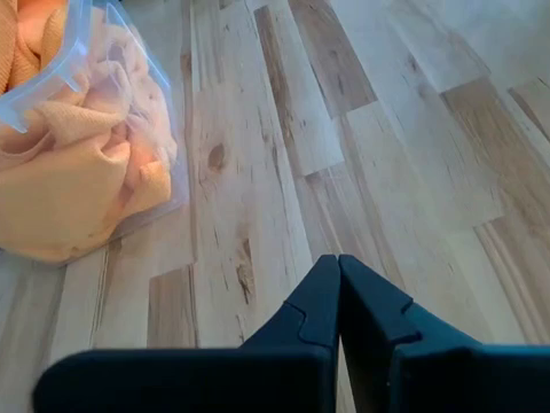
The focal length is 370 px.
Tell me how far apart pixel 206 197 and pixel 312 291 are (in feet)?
0.848

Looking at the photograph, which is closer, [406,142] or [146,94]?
[406,142]

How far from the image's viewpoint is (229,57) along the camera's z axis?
16.90 inches

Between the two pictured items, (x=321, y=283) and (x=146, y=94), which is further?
(x=146, y=94)

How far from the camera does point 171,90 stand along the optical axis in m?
0.440

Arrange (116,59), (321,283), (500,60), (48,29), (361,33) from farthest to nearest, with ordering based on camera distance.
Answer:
(361,33)
(116,59)
(500,60)
(48,29)
(321,283)

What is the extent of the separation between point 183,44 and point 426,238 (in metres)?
0.401

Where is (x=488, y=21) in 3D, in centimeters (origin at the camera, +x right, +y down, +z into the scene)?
(18.7, -16.2, 30.9)

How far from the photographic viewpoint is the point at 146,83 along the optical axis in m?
0.363

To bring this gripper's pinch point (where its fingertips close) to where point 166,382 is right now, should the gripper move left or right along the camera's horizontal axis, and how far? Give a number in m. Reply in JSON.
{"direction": "left", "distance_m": 0.030}

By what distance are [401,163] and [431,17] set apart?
0.169 metres

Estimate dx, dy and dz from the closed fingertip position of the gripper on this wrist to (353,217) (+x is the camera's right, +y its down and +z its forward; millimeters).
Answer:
(36, -11, 155)

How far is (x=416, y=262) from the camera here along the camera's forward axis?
22.8cm

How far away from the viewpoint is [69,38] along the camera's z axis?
0.765 ft

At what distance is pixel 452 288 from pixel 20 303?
36.0 centimetres

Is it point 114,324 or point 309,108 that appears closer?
point 114,324

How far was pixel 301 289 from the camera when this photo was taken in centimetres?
8.1

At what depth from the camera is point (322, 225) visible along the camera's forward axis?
0.269 meters

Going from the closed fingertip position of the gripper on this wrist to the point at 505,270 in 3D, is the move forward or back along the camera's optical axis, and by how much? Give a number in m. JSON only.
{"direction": "forward", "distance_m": 0.097}

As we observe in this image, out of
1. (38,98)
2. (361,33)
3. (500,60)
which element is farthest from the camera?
(361,33)

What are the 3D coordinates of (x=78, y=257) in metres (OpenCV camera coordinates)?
(-0.176, 0.046, 0.351)

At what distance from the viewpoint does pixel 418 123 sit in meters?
0.282

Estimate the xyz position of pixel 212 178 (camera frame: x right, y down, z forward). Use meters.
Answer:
(-0.054, -0.025, 0.338)

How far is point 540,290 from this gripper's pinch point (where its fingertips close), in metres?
0.155

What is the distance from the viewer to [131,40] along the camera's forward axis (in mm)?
365

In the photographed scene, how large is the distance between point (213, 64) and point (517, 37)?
1.004 feet

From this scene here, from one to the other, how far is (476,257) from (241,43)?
352 millimetres
